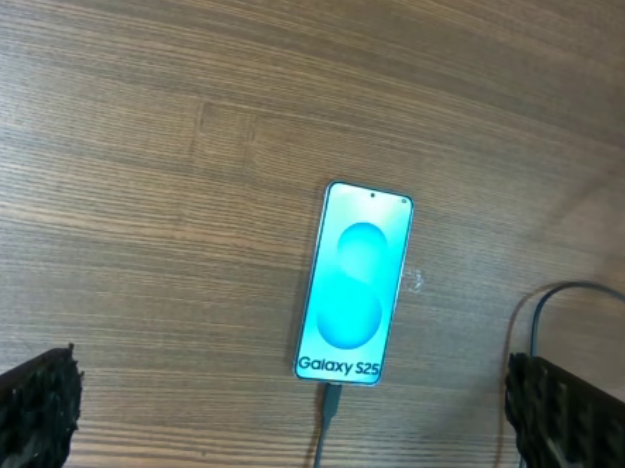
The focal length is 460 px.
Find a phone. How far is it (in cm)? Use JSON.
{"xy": [367, 214], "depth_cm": 34.0}
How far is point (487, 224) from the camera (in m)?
0.380
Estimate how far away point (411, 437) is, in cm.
36.9
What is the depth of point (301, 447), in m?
0.342
